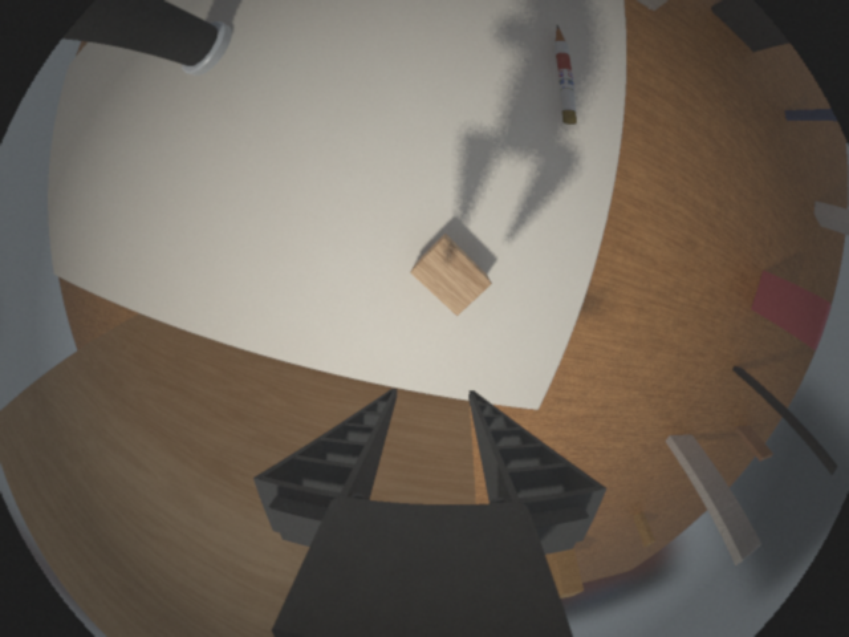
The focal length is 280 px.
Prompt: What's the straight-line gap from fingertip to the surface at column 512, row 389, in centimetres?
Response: 21.6

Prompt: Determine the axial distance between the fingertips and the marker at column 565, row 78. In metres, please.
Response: 0.061

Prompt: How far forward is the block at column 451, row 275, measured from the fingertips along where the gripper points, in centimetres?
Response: 10.2

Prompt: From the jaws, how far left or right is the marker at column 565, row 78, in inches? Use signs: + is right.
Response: +5.4

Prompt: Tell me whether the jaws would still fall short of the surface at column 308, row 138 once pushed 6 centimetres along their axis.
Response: yes

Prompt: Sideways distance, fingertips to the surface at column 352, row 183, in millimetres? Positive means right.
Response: -87

